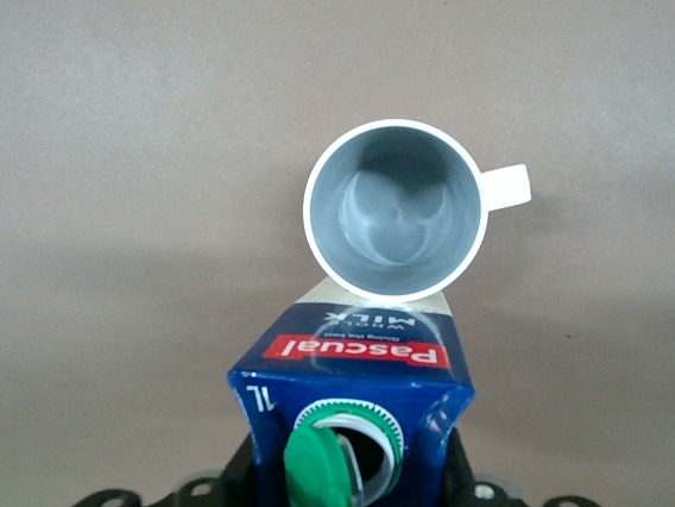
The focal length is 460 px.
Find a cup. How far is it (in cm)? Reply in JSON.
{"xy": [399, 201], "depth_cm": 29.5}
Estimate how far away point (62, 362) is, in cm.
33.4
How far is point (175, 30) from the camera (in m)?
0.284
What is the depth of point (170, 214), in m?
0.307
